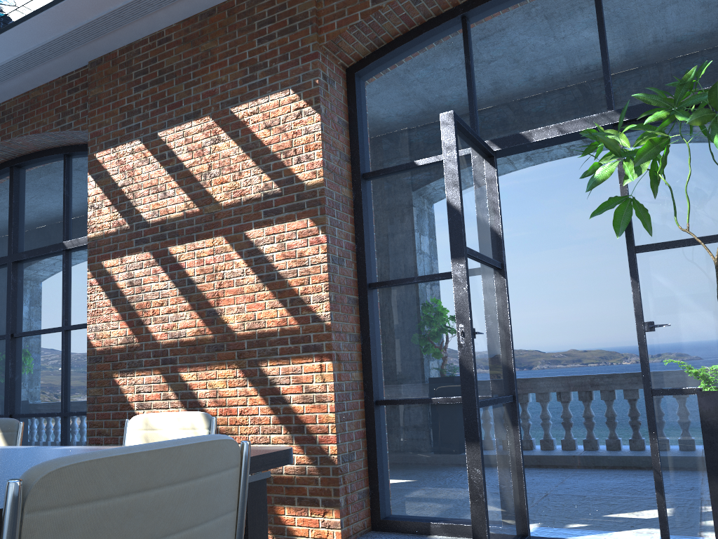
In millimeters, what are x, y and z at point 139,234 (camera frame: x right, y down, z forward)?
(-1786, -485, 5063)

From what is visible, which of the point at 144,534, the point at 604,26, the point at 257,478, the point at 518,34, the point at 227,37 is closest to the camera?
the point at 144,534

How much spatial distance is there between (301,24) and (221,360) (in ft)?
8.14

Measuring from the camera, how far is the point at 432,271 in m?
4.29

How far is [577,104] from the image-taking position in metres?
3.92

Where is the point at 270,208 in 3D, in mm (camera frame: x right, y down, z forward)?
(-633, -615, 4433)

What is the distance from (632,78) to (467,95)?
3.44 ft

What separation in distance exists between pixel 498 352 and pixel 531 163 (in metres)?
4.70

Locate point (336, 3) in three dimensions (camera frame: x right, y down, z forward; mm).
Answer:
(-160, -2034, 4355)

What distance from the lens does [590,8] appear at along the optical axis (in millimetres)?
3930

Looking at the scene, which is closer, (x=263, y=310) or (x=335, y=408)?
(x=335, y=408)

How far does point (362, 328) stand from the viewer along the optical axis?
442cm

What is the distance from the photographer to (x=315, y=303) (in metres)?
4.17

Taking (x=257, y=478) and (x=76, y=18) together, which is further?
(x=76, y=18)

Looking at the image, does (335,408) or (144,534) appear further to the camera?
(335,408)

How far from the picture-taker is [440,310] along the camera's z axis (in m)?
4.24

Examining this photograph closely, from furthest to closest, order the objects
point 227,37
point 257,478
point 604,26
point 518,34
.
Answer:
point 227,37 → point 518,34 → point 604,26 → point 257,478

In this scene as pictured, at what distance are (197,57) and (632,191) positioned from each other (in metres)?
3.43

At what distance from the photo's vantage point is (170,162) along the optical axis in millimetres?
4968

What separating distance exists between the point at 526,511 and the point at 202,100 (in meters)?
3.77

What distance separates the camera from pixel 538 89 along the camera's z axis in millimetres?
4046

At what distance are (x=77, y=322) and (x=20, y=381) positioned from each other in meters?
1.03

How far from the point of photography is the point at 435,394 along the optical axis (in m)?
4.20
